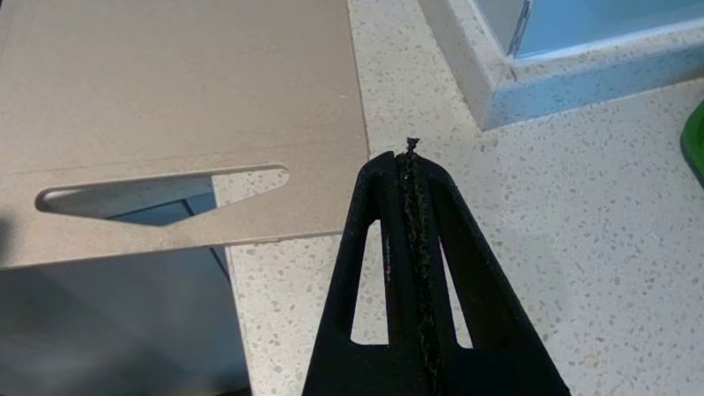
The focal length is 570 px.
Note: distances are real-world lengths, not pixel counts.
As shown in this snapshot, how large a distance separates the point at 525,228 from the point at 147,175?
0.780 feet

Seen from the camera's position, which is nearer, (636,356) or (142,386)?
(636,356)

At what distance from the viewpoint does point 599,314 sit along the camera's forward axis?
0.317 metres

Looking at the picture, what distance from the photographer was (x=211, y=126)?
374 mm

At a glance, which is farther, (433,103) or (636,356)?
(433,103)

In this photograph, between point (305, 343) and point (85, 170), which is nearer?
point (305, 343)

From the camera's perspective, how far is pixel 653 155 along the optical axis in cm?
36.8

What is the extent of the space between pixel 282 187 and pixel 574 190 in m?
0.184

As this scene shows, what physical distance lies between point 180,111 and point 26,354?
41.2 cm

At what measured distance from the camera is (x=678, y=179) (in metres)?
0.360

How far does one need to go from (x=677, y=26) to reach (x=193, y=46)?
32.4 centimetres

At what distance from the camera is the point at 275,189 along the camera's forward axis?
0.353m

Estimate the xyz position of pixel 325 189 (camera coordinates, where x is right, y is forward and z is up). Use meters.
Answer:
(-0.017, 0.352, 0.005)

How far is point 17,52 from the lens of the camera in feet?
1.319

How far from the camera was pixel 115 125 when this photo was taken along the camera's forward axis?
0.375 metres

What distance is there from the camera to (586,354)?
1.003 feet

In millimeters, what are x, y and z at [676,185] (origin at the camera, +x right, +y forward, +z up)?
(205, 358, 8)
